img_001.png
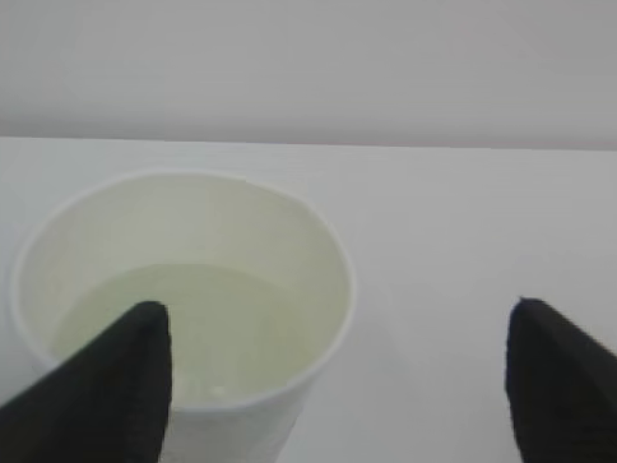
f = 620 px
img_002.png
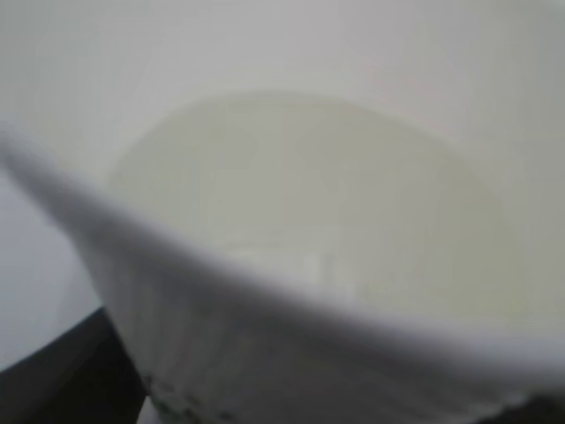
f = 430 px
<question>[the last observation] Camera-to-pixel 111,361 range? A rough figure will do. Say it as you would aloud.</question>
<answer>Eight centimetres.</answer>
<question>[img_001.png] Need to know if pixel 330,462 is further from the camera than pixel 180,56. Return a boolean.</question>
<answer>False</answer>
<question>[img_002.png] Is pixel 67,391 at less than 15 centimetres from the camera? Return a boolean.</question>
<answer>True</answer>
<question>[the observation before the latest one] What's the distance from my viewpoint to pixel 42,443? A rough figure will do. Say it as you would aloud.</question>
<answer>Seven centimetres.</answer>
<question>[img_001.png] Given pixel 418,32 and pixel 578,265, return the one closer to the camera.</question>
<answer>Pixel 578,265.</answer>
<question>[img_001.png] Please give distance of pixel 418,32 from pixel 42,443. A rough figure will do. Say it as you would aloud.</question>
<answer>Forty-seven centimetres.</answer>
